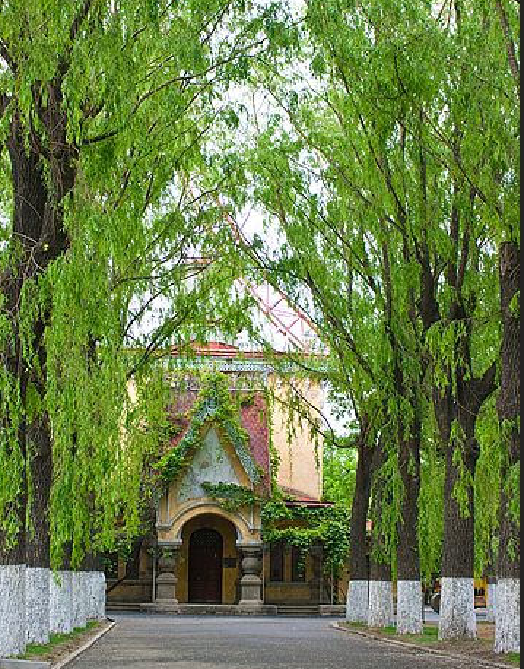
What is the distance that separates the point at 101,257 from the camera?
14878 mm

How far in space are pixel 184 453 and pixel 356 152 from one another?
25630mm

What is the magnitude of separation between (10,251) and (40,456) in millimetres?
4375

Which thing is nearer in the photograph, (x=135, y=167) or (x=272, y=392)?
(x=135, y=167)

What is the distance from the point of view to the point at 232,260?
22827mm

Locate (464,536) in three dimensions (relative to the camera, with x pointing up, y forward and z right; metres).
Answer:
(-3.68, 22.03, 3.70)

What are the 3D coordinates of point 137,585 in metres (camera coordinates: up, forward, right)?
(-9.62, 46.69, -4.77)

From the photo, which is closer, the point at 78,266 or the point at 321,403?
the point at 78,266

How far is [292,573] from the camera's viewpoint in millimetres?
47823

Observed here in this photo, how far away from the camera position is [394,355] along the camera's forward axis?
24.6 m

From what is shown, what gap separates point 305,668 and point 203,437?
1129 inches

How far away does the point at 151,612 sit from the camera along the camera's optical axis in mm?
44004

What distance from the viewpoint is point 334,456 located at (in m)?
62.6

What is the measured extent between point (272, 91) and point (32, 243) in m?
9.45

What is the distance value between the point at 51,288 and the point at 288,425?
15625 millimetres

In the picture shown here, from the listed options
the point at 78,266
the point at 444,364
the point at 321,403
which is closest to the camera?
the point at 78,266

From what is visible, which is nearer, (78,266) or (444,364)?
(78,266)

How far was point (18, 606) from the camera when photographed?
1538 centimetres

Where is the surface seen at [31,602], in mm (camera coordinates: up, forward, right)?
(-4111, 18687, -3541)

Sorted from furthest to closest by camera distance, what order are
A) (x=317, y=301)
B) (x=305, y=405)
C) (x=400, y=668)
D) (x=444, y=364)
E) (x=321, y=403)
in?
(x=321, y=403) > (x=305, y=405) > (x=317, y=301) > (x=444, y=364) > (x=400, y=668)

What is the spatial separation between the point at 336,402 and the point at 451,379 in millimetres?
13414

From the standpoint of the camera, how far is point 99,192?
1616 centimetres

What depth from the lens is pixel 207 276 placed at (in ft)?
76.2
